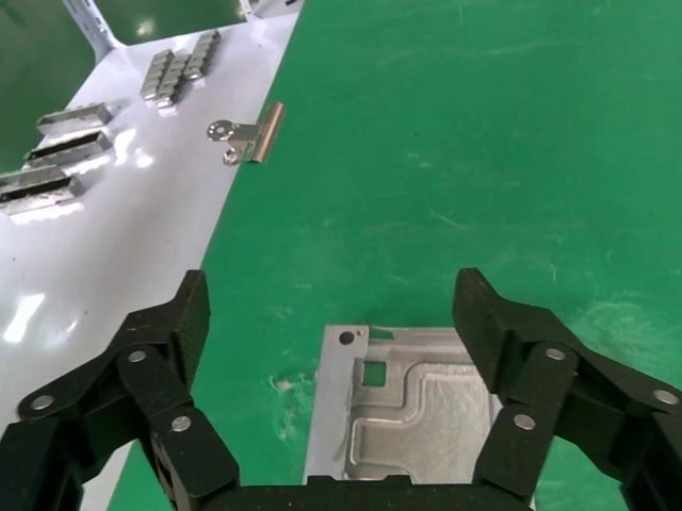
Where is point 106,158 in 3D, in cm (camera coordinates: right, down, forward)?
(-33.8, -14.0, 63.7)

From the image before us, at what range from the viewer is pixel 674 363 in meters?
0.230

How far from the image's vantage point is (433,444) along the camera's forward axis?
0.225 metres

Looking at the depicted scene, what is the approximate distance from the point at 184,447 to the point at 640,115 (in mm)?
357

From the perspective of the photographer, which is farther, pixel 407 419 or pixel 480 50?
pixel 480 50

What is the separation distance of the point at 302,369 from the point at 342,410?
3.8cm

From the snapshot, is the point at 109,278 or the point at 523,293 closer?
the point at 523,293

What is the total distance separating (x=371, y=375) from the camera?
249 mm

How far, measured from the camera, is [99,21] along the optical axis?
0.807 meters

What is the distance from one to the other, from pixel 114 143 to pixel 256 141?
0.377m

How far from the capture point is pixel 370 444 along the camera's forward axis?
0.230 meters

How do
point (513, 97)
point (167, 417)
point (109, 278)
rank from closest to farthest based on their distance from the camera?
point (167, 417)
point (513, 97)
point (109, 278)

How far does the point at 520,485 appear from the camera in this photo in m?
0.078

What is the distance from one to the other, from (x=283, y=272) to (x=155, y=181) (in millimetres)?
361

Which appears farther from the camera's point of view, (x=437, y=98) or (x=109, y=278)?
(x=109, y=278)

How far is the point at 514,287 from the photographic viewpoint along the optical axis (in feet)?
0.879

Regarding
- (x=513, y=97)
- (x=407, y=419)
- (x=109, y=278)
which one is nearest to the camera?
(x=407, y=419)

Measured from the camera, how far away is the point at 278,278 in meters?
0.304

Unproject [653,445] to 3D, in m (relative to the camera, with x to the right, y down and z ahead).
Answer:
(0.061, 0.037, 0.096)

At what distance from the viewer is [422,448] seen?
8.85 inches

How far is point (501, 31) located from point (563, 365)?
38.5 cm

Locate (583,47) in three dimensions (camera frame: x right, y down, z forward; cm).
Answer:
(18.7, -16.2, 37.9)

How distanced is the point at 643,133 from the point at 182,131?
0.533m
